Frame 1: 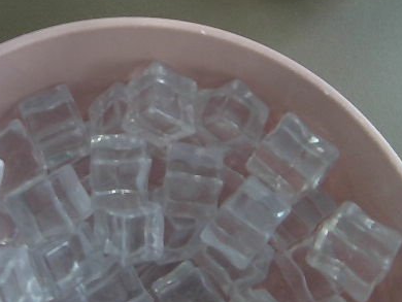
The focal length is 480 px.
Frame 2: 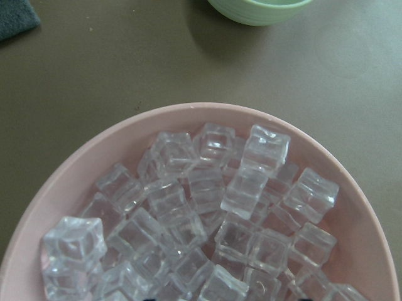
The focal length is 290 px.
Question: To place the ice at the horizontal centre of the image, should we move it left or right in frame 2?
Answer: left

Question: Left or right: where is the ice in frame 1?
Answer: right

